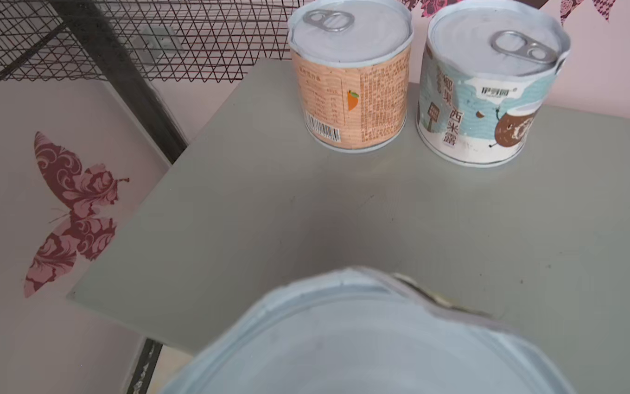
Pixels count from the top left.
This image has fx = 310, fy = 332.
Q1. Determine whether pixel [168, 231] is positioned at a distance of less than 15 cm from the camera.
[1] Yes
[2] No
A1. 2

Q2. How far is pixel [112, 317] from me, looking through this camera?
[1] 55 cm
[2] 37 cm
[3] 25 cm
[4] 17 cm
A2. 4

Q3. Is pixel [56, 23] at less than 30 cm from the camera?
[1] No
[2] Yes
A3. 1

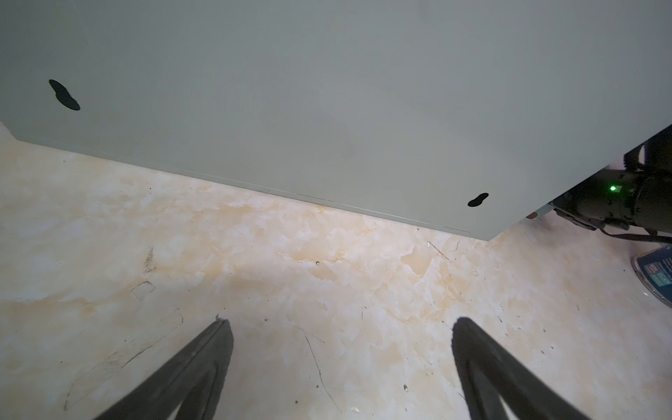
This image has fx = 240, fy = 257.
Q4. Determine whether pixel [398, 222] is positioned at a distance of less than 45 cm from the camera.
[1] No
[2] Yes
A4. 2

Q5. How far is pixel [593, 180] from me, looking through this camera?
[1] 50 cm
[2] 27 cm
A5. 2

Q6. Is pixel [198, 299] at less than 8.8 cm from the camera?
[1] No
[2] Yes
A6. 1

